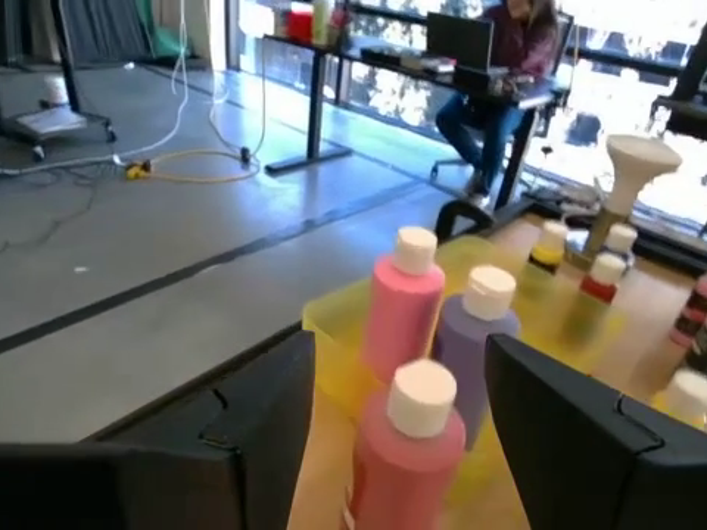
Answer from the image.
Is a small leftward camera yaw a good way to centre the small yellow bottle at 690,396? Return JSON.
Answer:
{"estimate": "no"}
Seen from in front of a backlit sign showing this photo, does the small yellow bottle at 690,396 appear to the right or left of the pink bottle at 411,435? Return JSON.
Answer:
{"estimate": "right"}
